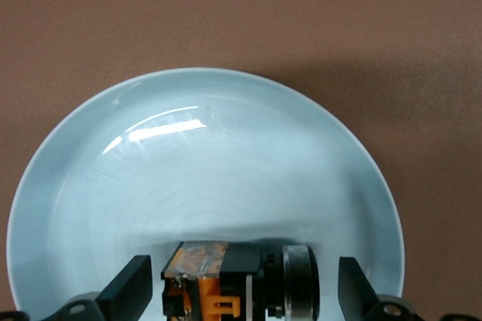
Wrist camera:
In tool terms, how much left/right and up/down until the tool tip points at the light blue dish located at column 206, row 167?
Left 18 millimetres, then up 57 millimetres
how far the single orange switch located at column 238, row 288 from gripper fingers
Roughly 34 millimetres
